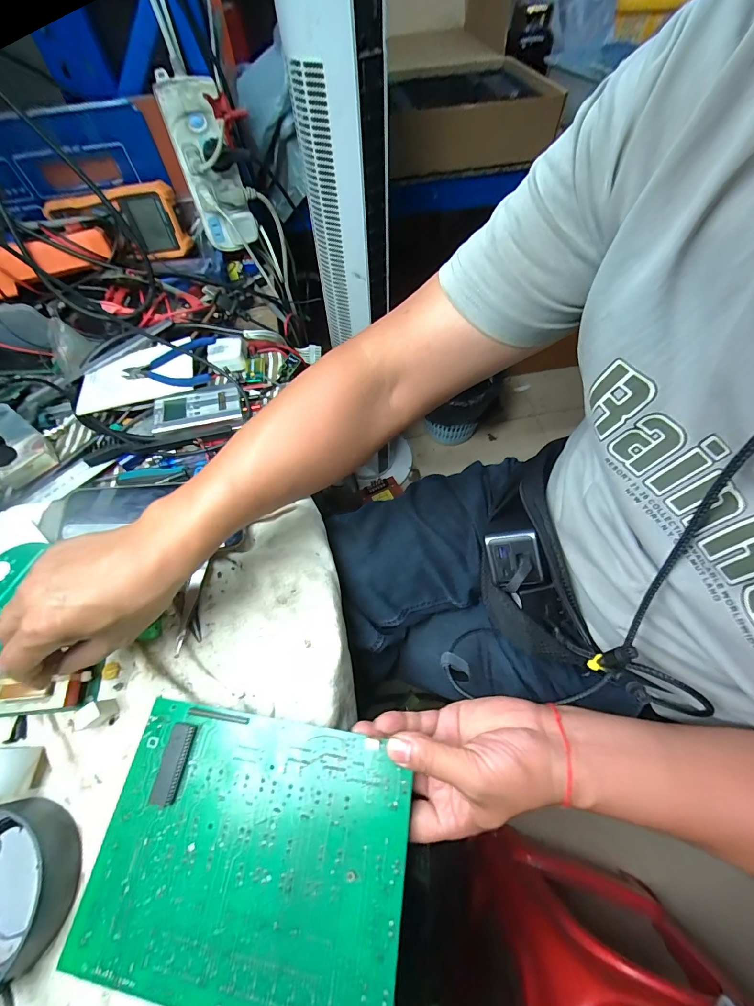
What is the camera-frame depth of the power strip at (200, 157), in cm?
50.0
